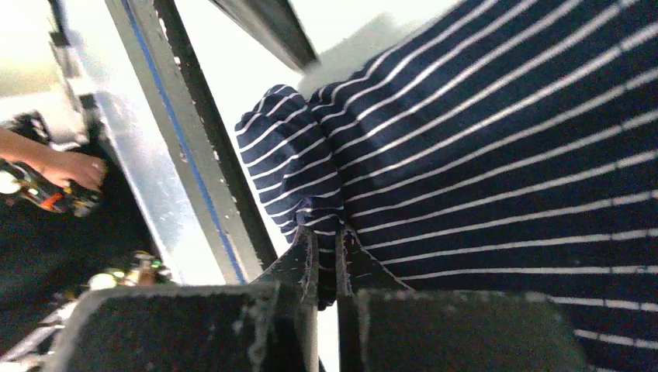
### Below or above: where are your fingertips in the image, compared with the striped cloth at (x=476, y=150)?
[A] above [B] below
B

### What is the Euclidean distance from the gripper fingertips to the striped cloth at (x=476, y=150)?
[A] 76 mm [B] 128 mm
A

